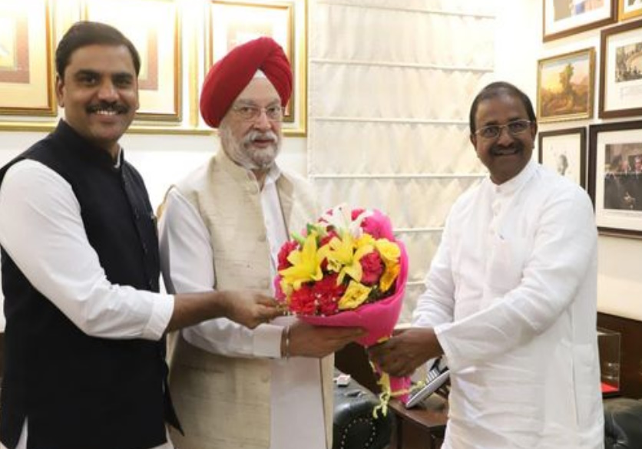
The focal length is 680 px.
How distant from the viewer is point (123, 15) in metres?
3.02

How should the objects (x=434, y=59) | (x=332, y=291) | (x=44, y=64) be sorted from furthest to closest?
(x=434, y=59)
(x=44, y=64)
(x=332, y=291)

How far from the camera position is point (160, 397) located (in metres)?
1.54

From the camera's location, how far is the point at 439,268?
212cm

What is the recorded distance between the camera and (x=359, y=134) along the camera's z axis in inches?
137

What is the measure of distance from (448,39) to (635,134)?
1.06 metres

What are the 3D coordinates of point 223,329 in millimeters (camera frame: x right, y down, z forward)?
(-233, 250, 1600)

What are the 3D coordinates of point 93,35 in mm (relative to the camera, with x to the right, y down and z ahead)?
(-506, -420, 1494)

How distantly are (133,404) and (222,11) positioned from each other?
221cm

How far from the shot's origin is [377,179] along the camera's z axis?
11.6 feet

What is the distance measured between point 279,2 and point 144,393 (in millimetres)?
2301

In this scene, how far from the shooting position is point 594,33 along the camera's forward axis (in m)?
3.38

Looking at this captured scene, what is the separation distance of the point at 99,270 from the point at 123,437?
37 centimetres

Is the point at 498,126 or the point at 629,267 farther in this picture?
the point at 629,267

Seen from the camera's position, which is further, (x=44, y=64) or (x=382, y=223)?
(x=44, y=64)

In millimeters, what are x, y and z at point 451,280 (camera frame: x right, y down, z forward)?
(401, 173, 2107)

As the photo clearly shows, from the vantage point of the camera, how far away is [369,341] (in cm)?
160

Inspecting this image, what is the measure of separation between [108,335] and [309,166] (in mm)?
2076

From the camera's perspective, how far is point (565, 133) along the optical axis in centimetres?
357

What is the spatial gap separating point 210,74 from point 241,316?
657 mm

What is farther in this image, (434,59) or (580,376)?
(434,59)

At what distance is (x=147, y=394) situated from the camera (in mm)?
1503

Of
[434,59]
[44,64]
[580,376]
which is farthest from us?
[434,59]
